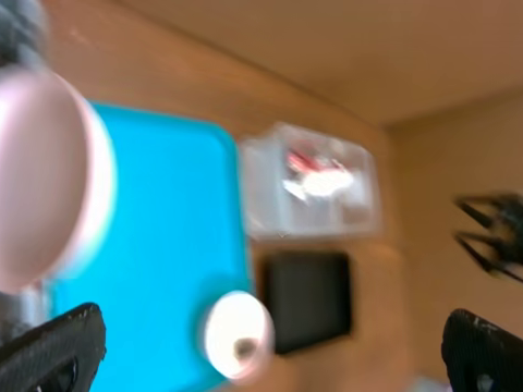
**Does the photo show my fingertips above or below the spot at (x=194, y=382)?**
Above

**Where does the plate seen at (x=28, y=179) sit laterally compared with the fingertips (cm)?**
Left: 21.4 cm

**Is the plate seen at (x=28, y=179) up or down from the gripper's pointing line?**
Down

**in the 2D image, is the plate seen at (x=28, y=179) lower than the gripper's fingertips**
No

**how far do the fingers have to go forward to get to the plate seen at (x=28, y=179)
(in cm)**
21.0 cm

